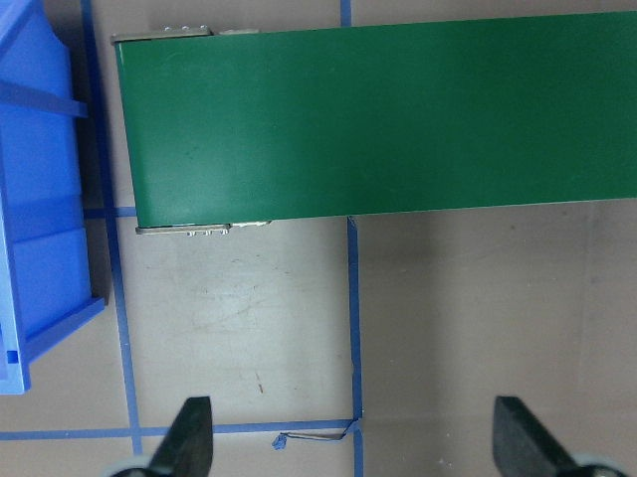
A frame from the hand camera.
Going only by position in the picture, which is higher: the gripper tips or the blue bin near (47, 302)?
The blue bin near (47, 302).

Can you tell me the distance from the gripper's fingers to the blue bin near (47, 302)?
33.3cm.

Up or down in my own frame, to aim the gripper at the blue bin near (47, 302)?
Down.

